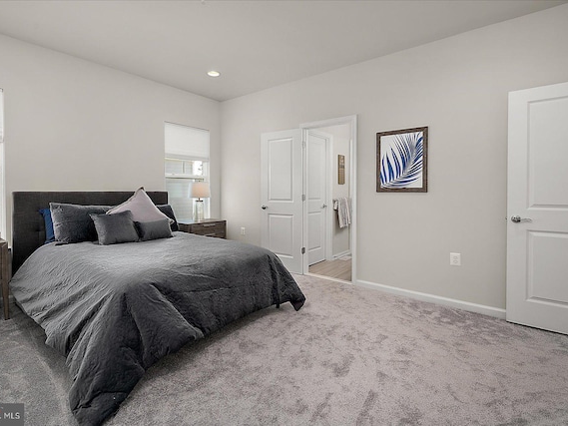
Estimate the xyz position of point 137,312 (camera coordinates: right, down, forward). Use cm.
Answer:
(-85, 58, 181)

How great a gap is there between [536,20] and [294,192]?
2.90 meters

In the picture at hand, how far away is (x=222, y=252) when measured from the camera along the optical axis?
2.64m

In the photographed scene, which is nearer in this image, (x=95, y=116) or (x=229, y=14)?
(x=229, y=14)

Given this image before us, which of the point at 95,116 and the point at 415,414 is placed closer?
the point at 415,414

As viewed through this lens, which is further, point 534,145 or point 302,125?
point 302,125

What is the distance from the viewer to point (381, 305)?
318cm

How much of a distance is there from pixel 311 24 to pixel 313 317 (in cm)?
265

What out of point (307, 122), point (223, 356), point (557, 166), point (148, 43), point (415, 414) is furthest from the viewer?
point (307, 122)

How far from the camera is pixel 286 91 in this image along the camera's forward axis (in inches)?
172

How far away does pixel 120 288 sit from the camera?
182 cm

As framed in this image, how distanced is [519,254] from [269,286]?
2.16m

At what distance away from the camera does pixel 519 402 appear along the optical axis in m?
1.73

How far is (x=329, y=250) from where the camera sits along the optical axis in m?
5.37

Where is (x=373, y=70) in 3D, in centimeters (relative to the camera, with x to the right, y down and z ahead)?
(102, -162, 362)

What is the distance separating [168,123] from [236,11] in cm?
223

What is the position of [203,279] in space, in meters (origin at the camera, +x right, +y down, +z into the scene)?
(-0.59, 0.49, 2.28)

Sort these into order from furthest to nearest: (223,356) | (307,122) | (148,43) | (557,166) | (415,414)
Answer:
(307,122) → (148,43) → (557,166) → (223,356) → (415,414)

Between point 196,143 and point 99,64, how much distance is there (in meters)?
1.61

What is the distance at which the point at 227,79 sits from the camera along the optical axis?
417 cm

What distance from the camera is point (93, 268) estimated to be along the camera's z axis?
2.12m

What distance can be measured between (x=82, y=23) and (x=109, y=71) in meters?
1.02

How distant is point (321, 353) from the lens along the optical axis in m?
2.20
